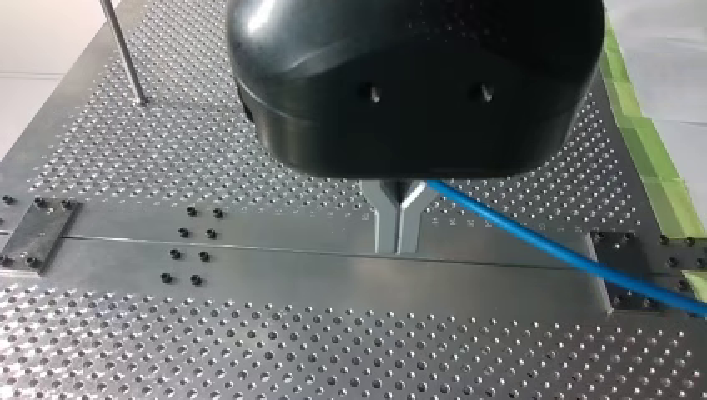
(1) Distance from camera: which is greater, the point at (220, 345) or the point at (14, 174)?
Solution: The point at (14, 174).
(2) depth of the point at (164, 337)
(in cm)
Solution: Roughly 47.6 cm.
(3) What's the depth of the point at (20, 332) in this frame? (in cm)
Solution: Roughly 47.5 cm.
